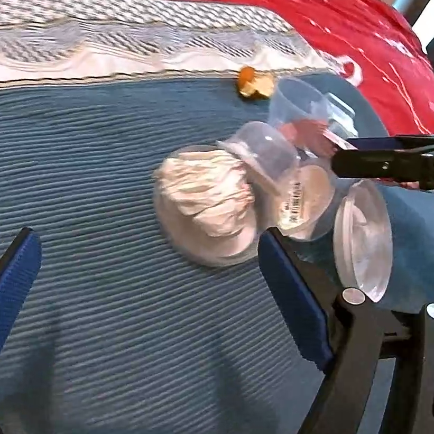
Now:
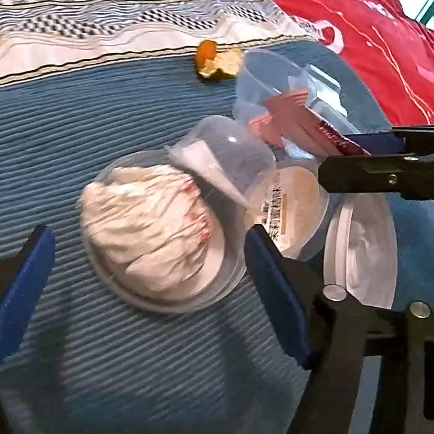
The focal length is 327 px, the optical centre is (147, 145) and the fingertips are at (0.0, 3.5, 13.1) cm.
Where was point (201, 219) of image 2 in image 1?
[246, 189]
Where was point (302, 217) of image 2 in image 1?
[316, 204]
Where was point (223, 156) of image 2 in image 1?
[261, 151]
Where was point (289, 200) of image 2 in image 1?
[307, 191]
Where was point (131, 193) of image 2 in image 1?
[201, 165]
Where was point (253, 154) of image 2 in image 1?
[283, 152]
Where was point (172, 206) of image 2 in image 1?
[228, 177]
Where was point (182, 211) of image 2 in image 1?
[234, 181]
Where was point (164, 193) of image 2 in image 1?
[223, 167]
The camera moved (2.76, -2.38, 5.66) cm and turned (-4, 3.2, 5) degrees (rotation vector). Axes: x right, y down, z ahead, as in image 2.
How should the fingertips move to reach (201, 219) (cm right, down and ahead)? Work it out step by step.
Match in image 1: (246, 189)
Lens distortion: small
Corrected for the turn = (246, 189) rotated by (4, -3.2, -5) degrees = (228, 158)
Parallax in y = 158 − 219 = -61 px
Pixels from centre = 158 − 145 = 13 px
Depth = (focal length × move down − pixels from centre × move ahead) ÷ parallax = (327 × (-2.38) − 13 × 5.66) ÷ (-61) = (-778.26 − 73.58) ÷ (-61) = -851.84 ÷ (-61) = 14.0 cm
Right of the camera = (x − centre x) × depth ÷ focal length = (201 − 147) × 14.0 ÷ 327 = 2.3 cm
Down from the camera = (y − centre y) × depth ÷ focal length = (219 − 145) × 14.0 ÷ 327 = 3.2 cm
From the fingertips = (right, down, depth) − fingertips = (2.3, 3.2, 14.0) − (0.0, 3.5, 13.1) = (2.3, -0.3, 0.9) cm
Between the fingers? maybe
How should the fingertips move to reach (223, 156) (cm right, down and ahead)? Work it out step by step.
Match in image 1: (261, 151)
Lens distortion: small
Corrected for the turn = (261, 151) rotated by (4, -3.2, -5) degrees = (240, 119)
Parallax in y = 119 − 156 = -37 px
Pixels from centre = 119 − 145 = -26 px
Depth = (focal length × move down − pixels from centre × move ahead) ÷ parallax = (327 × (-2.38) − (-26) × 5.66) ÷ (-37) = (-778.26 − (-147.16)) ÷ (-37) = -631.1 ÷ (-37) = 17.1 cm
Right of the camera = (x − centre x) × depth ÷ focal length = (223 − 147) × 17.1 ÷ 327 = 4.0 cm
Down from the camera = (y − centre y) × depth ÷ focal length = (156 − 145) × 17.1 ÷ 327 = 0.6 cm
From the fingertips = (right, down, depth) − fingertips = (4.0, 0.6, 17.1) − (0.0, 3.5, 13.1) = (4.0, -2.9, 4.0) cm
Between the fingers? no
